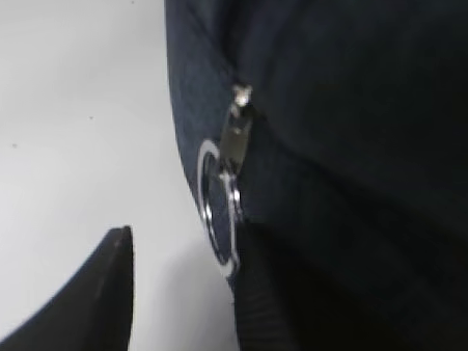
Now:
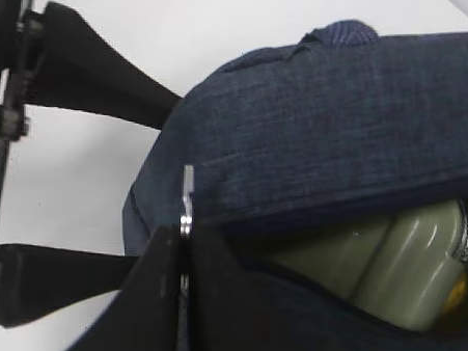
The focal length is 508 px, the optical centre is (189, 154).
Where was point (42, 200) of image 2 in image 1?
[14, 140]
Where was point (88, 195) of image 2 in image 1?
[87, 124]
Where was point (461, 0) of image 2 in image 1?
out of view
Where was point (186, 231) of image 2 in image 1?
on the gripper
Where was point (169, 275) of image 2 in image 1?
on the gripper
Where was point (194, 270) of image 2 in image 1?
on the gripper
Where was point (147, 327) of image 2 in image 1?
on the gripper
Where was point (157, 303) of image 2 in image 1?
on the gripper
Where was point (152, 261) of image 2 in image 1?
on the gripper
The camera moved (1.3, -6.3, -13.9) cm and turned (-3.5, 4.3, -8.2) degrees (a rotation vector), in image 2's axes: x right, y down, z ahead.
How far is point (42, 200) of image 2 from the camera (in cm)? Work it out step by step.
In image 1: (14, 140)
Lens distortion: small
Corrected for the turn = (14, 140) rotated by (3.5, -4.3, 8.2) degrees = (-25, 80)
Parallax in y = 80 - 200 = -120 px
Pixels from centre = 80 - 154 = -74 px
Depth = (focal length * move down - pixels from centre * move ahead) / parallax = (508 * (-6.3) - (-74) * (-13.9)) / (-120) = (-3200.4 - 1028.6) / (-120) = -4229 / (-120) = 35.2 cm
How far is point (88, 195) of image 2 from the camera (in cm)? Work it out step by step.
In image 1: (87, 124)
Lens distortion: small
Corrected for the turn = (87, 124) rotated by (3.5, -4.3, 8.2) degrees = (54, 75)
Parallax in y = 75 - 195 = -120 px
Pixels from centre = 75 - 154 = -79 px
Depth = (focal length * move down - pixels from centre * move ahead) / parallax = (508 * (-6.3) - (-79) * (-13.9)) / (-120) = (-3200.4 - 1098.1) / (-120) = -4298.5 / (-120) = 35.8 cm
